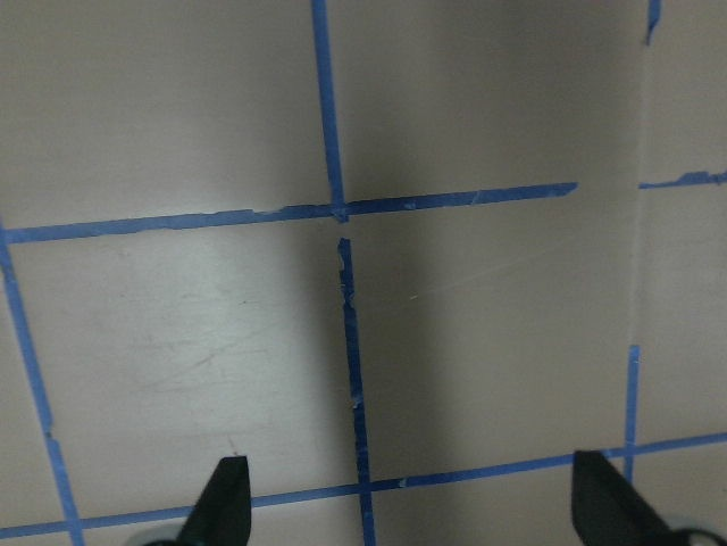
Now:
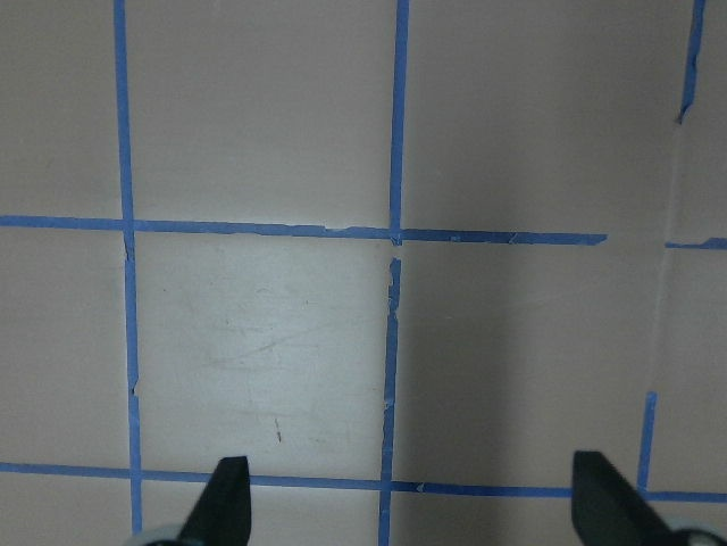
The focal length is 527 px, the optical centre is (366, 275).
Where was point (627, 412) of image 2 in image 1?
[611, 369]
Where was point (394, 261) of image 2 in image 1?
[342, 241]
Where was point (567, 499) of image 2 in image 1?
[559, 471]
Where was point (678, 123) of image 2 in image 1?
[646, 44]
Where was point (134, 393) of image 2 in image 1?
[51, 436]
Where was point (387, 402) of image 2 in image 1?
[355, 399]
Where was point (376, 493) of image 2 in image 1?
[355, 497]
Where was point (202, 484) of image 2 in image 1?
[154, 522]
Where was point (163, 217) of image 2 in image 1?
[45, 224]
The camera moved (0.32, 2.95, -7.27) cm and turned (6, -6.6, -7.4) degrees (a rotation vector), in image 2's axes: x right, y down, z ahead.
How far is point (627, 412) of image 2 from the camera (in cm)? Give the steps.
Match in image 1: (611, 369)
Lens distortion: small
Without the rotation = (611, 369) rotated by (-6, 6.6, 7.4) degrees = (678, 473)
Shift in y = 473 - 412 = 61 px
Pixels from centre = 473 - 275 = 198 px
Depth = (focal length * move down - pixels from centre * move ahead) / shift = (527 * 2.95 - 198 * (-7.27)) / 61 = (1554.65 - (-1439.46)) / 61 = 2994.11 / 61 = 49.1 cm
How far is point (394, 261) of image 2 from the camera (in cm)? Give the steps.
Match in image 1: (342, 241)
Lens distortion: small
Without the rotation = (342, 241) rotated by (-6, 6.6, 7.4) degrees = (404, 297)
Shift in y = 297 - 261 = 36 px
Pixels from centre = 297 - 275 = 22 px
Depth = (focal length * move down - pixels from centre * move ahead) / shift = (527 * 2.95 - 22 * (-7.27)) / 36 = (1554.65 - (-159.94)) / 36 = 1714.59 / 36 = 47.6 cm
